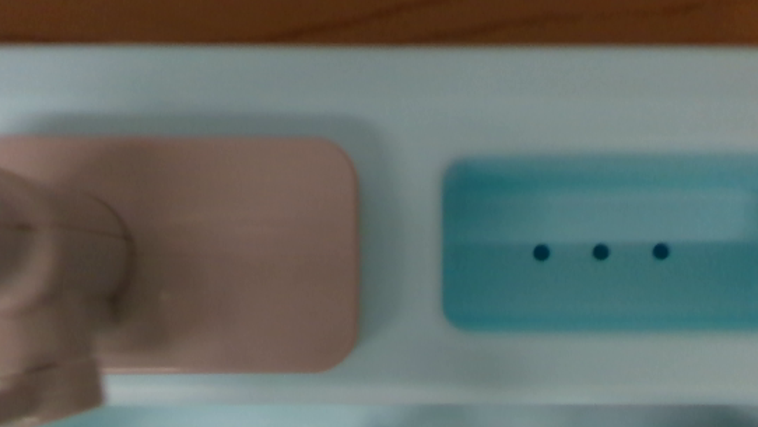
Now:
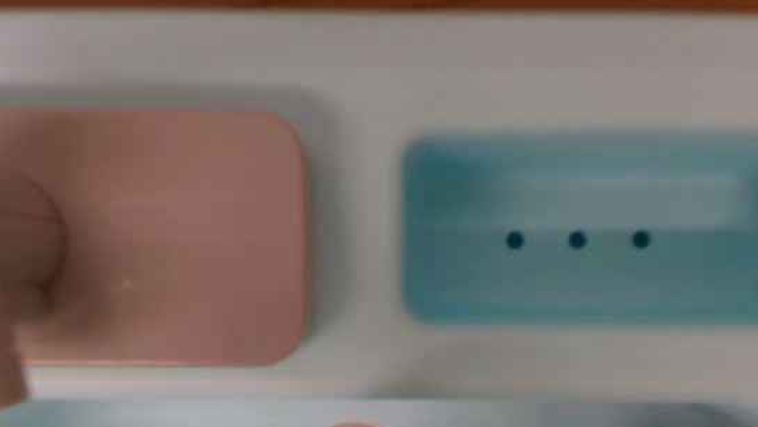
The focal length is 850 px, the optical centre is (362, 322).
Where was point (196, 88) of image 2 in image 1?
[249, 115]
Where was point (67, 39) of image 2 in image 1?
[129, 72]
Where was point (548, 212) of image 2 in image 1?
[574, 226]
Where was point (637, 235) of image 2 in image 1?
[656, 248]
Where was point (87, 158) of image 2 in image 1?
[152, 181]
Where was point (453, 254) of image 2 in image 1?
[484, 266]
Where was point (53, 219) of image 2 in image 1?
[123, 237]
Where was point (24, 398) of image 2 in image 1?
[100, 403]
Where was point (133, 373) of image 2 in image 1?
[192, 380]
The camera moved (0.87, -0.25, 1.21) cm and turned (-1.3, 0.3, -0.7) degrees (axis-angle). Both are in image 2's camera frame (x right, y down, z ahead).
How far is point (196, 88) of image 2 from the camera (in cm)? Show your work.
Match in image 1: (249, 115)
Lens distortion: small
Corrected for the turn = (249, 115) rotated by (1.3, -0.3, 0.7) degrees = (246, 93)
Parallax in x = 246 - 196 = 50 px
Pixels from centre = 246 - 362 = -116 px
Depth = (focal length * move right - pixels from centre * move ahead) / parallax = (850 * 0.87 - (-116) * 1.21) / 50 = (739.5 - (-140.36)) / 50 = 879.86 / 50 = 17.6 cm
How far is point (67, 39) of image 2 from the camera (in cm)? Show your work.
Match in image 1: (129, 72)
Lens distortion: small
Corrected for the turn = (129, 72) rotated by (1.3, -0.3, 0.7) degrees = (126, 48)
Parallax in x = 126 - 67 = 59 px
Pixels from centre = 126 - 362 = -236 px
Depth = (focal length * move right - pixels from centre * move ahead) / parallax = (850 * 0.87 - (-236) * 1.21) / 59 = (739.5 - (-285.56)) / 59 = 1025.06 / 59 = 17.4 cm
